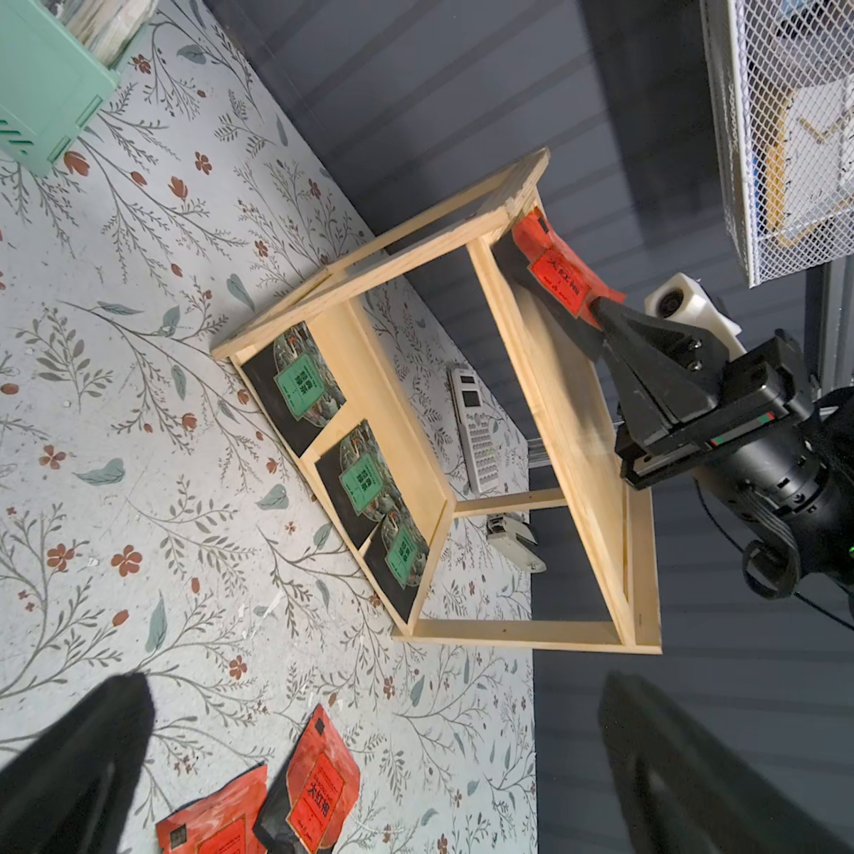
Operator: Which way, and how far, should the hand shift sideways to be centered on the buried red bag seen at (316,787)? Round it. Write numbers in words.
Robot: Four centimetres left.
